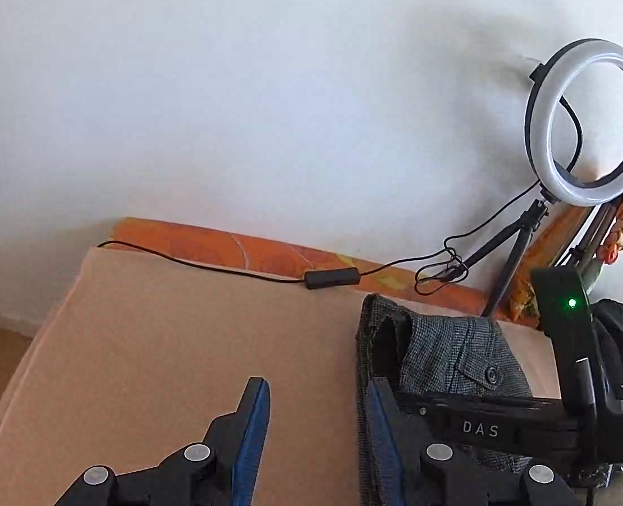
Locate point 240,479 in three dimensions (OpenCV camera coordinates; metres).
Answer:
(-0.017, 0.052, 0.067)

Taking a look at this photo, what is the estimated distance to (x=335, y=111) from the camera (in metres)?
0.399

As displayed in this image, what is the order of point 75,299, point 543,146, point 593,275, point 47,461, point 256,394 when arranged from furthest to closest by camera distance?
1. point 593,275
2. point 543,146
3. point 75,299
4. point 47,461
5. point 256,394

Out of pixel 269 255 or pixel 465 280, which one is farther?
pixel 465 280

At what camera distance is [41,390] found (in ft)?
0.652

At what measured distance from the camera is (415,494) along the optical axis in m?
0.061

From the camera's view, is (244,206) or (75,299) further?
(244,206)

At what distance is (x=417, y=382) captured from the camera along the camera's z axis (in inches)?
10.47

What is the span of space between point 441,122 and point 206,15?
1.048 ft

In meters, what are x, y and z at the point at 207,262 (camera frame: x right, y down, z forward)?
(-0.125, 0.010, 0.405)

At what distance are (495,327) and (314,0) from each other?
421 mm

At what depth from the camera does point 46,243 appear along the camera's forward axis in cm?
46.7

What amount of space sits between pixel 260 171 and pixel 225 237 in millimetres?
103

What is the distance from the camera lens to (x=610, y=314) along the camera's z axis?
478 millimetres

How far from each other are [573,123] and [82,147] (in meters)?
0.710

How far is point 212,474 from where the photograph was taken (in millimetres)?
67

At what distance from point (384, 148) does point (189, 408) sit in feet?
1.209

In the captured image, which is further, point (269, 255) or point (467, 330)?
point (269, 255)

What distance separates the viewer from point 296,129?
41.0cm

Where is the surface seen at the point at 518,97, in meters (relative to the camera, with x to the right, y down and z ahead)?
(0.277, -0.222, 0.378)

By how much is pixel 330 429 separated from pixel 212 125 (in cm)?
36.4

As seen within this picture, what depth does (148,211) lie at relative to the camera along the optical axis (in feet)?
1.490

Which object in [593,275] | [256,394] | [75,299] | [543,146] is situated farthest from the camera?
[593,275]
